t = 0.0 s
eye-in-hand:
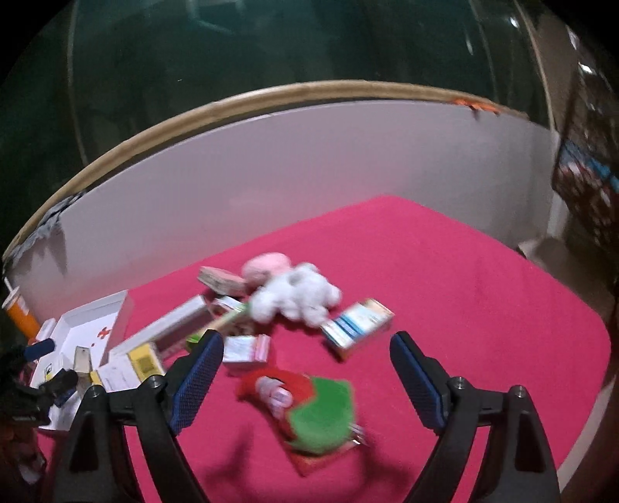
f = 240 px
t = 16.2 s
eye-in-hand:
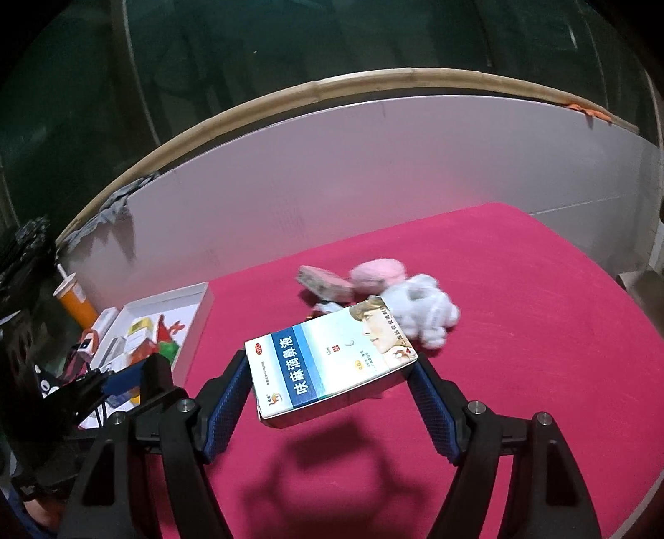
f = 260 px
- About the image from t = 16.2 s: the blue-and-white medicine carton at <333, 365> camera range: 4 in
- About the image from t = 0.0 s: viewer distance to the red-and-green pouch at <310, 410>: 5 in
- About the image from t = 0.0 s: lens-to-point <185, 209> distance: 17 in
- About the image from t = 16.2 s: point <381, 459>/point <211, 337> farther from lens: Point <211, 337>
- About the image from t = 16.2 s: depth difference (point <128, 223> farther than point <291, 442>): 9 in
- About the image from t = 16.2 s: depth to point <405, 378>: 4 in
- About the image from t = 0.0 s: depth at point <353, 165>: 20 in
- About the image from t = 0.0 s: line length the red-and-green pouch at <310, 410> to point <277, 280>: 7 in
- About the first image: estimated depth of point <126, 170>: 13 in
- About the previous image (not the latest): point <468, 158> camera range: 24 in
